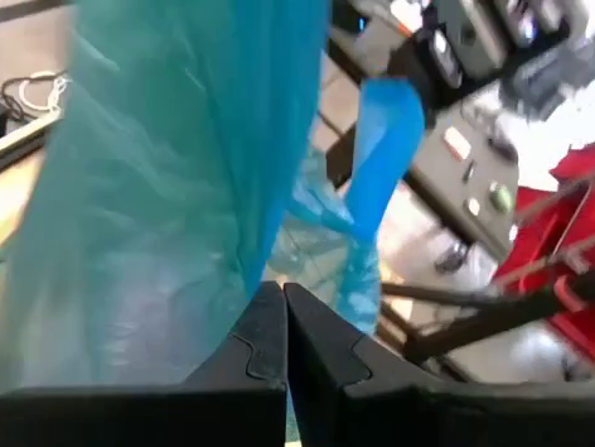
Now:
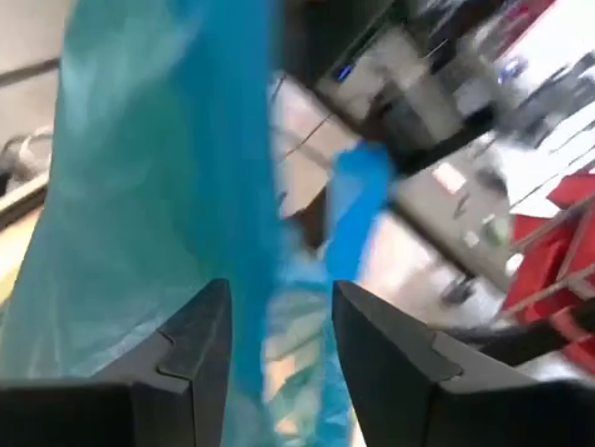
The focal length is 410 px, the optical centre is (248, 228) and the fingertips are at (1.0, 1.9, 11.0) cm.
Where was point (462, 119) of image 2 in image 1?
[510, 53]
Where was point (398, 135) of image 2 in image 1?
[428, 74]
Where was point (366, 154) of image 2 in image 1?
[395, 85]
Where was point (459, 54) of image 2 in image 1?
out of view
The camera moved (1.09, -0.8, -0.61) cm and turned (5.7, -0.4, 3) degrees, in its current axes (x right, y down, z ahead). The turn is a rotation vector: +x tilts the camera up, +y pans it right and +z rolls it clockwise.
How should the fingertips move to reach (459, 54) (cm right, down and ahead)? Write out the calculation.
In image 1: out of view, so can't triangulate
Depth by eye: about 14.9 cm
Right of the camera: about 7.8 cm
Down from the camera: about -6.4 cm
From the fingertips = (right, down, depth) - fingertips = (7.8, -6.4, 14.9) - (1.0, 1.9, 11.0) = (6.8, -8.3, 3.9) cm
Between the fingers? no
